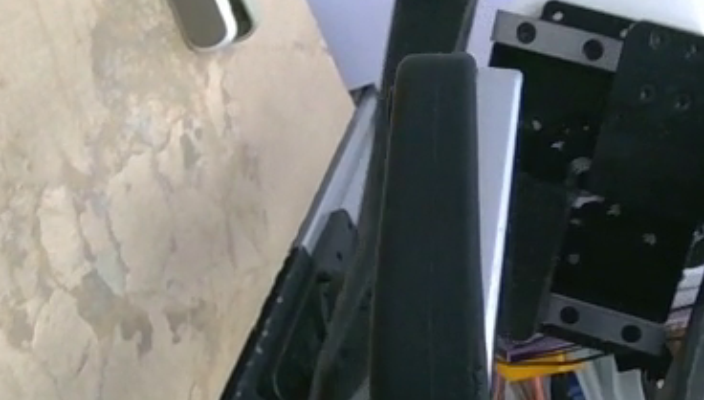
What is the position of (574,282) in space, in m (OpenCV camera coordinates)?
(0.071, 0.026, 0.253)

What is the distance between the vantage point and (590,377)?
55.63 inches

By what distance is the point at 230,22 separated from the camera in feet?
1.66

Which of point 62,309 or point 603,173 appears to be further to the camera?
point 62,309

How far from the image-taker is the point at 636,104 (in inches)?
8.78

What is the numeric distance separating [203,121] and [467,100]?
405mm

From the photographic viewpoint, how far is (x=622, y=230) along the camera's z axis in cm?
24.4

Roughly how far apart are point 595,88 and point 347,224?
390 mm

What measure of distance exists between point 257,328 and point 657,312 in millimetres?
291

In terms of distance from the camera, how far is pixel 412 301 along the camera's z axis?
0.289ft

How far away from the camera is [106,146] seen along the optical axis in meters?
0.41

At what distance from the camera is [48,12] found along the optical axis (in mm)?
408

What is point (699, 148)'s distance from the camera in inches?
8.62

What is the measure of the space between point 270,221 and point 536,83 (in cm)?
31.9

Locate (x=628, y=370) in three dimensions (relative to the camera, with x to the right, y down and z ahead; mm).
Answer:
(523, 320, 1478)

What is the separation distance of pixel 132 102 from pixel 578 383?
1.14m

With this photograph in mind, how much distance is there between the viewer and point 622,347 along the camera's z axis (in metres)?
0.24

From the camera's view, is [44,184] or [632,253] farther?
[44,184]

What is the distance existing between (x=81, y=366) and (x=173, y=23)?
0.735ft

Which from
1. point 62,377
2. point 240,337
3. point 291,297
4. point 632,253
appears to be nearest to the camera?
point 632,253

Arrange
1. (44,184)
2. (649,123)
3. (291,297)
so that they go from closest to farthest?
1. (649,123)
2. (44,184)
3. (291,297)

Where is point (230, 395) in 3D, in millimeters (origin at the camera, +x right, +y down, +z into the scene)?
(-62, 103, 441)
